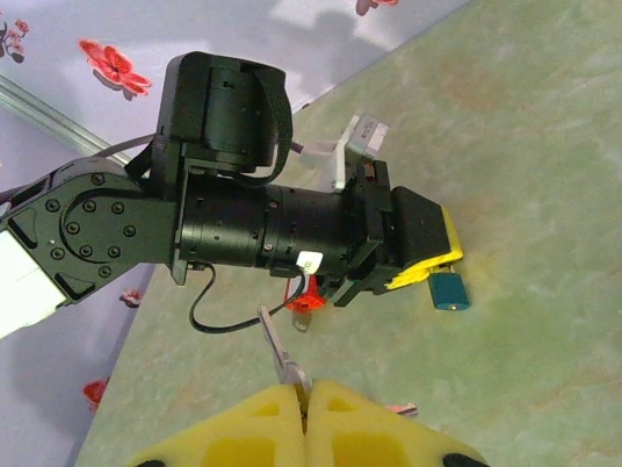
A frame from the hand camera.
(1) What's the distance to pixel (x=323, y=16) from the camera position? A rough figure will do.
Solution: 56 centimetres.
(2) What's the distance to pixel (x=407, y=356) from the camera position? A rough figure will do.
Solution: 33 centimetres.
(3) What's the distance to pixel (x=399, y=138) from the camera position? A rough figure will do.
Solution: 47 centimetres.
(4) What's the distance to pixel (x=393, y=47) from the camera position? A rough figure will do.
Solution: 58 centimetres.
(5) What's the distance to pixel (x=454, y=415) from the camera position? A rough figure will do.
Solution: 29 centimetres.
(6) What's the distance to pixel (x=315, y=369) from the camera position? A rough figure will do.
Solution: 39 centimetres.
(7) How far apart, point to point, are pixel (x=407, y=356) and pixel (x=511, y=291)? A rough figure will do.
Solution: 9 centimetres.
